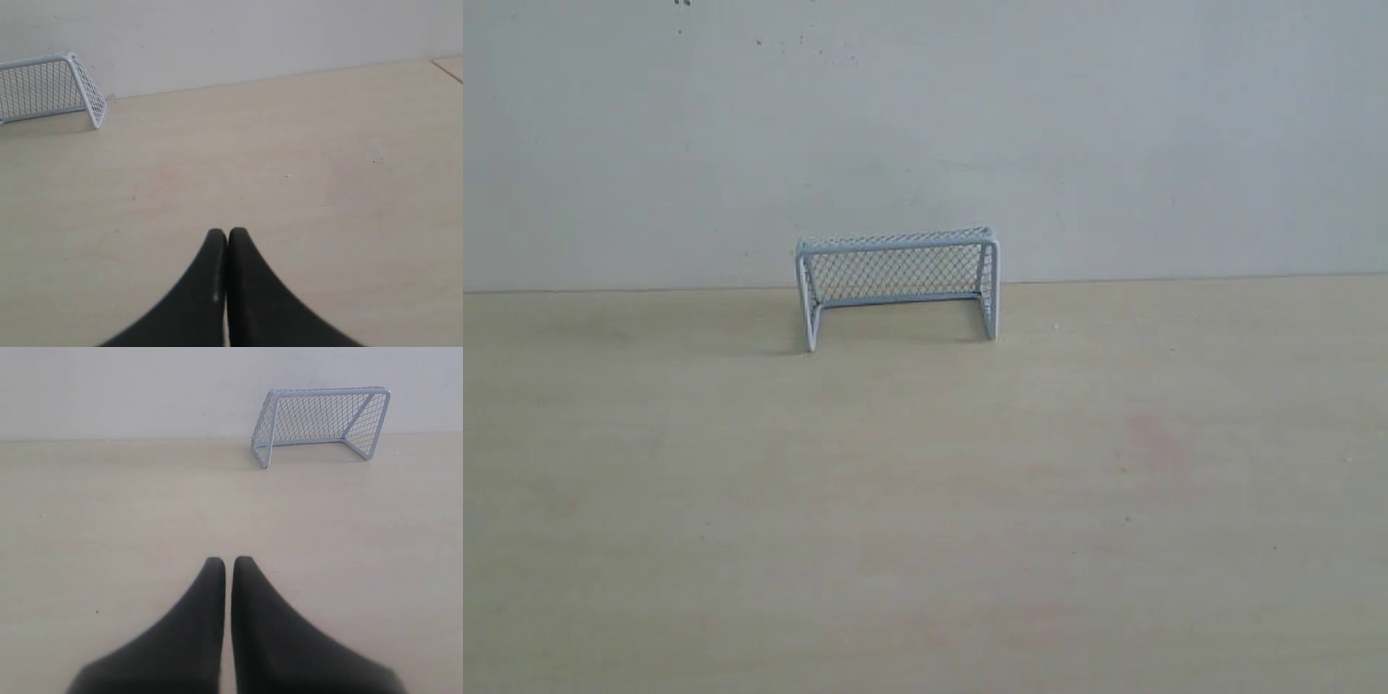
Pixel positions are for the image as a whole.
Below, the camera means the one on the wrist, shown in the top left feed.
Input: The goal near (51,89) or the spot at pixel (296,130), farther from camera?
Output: The goal near (51,89).
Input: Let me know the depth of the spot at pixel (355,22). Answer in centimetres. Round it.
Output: Approximately 60 centimeters.
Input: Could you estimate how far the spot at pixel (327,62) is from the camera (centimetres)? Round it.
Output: Approximately 64 centimeters.
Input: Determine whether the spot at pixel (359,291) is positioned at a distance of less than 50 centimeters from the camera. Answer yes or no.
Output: Yes.
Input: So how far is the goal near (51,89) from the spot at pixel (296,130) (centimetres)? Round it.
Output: Approximately 42 centimeters.
